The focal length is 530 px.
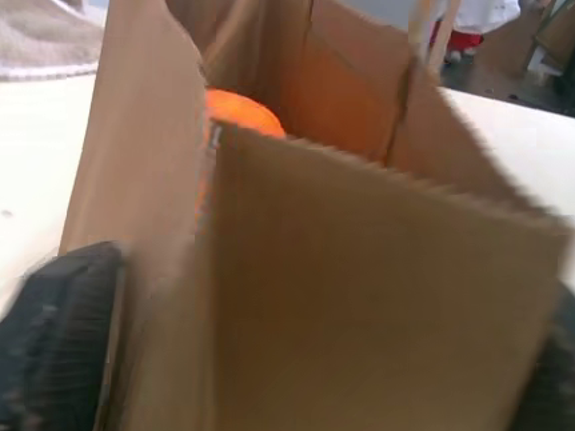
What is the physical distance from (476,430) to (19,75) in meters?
0.49

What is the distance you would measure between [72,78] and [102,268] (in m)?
0.46

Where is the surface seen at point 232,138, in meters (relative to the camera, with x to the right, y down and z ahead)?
(-0.007, -0.010, 0.065)

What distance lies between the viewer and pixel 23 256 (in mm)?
270

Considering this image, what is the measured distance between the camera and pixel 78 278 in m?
0.07

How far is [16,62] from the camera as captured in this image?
45.8 cm

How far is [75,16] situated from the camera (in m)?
0.56

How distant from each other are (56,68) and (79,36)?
0.08 m

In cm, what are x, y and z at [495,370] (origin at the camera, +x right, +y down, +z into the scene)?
(2.6, 1.9, 6.9)

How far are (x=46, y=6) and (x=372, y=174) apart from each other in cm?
59.0

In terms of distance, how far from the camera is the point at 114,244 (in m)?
0.09

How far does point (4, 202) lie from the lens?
30.5 centimetres

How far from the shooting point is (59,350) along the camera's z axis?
0.199ft

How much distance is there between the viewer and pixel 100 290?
7.4cm

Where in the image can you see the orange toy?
[242,111]
